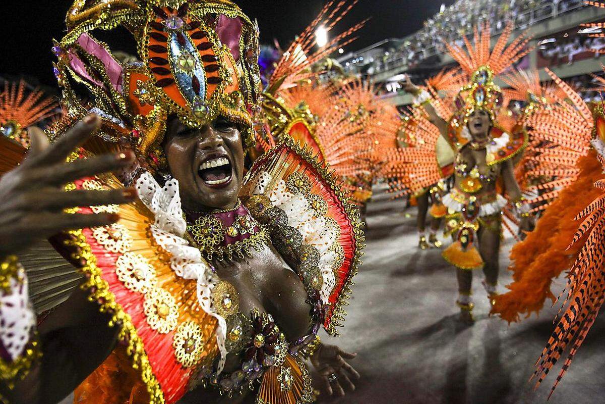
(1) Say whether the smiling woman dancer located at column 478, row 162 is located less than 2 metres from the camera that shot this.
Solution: No
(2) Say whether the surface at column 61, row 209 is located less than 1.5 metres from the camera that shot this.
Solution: Yes
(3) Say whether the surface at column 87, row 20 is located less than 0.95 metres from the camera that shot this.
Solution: No
